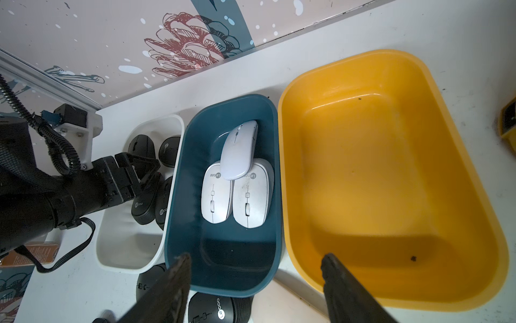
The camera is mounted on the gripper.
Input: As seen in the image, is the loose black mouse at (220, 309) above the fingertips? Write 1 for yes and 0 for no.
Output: 0
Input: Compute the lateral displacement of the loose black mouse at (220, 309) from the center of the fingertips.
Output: left by 1.8 in
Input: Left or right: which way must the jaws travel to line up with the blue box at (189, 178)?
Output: left
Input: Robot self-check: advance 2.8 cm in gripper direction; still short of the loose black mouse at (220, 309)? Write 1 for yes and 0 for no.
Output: 1
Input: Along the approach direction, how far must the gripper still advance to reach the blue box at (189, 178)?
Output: 7.5 in
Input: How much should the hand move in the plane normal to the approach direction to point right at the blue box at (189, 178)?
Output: left by 4.5 in and down by 2.8 in
